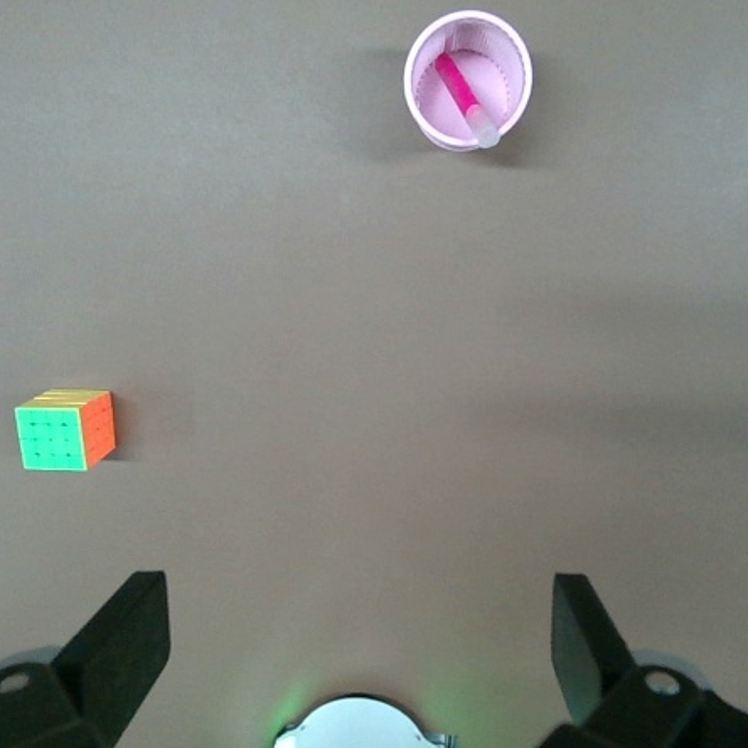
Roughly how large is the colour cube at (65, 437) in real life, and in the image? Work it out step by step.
Actual span ~ 7.6 cm
Endpoints: (65, 390), (65, 469)
Apparent span = 469 - 390 = 79 px
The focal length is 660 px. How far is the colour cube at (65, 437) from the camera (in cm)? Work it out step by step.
Distance from the camera = focal length * actual span / apparent span = 660 * 7.6 / 79 = 63.5 cm
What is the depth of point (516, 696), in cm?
69.3
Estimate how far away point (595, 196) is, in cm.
56.3
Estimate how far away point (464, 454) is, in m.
0.627
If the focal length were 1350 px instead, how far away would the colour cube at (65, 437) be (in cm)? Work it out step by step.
Distance from the camera = focal length * actual span / apparent span = 1350 * 7.6 / 79 = 129.9 cm
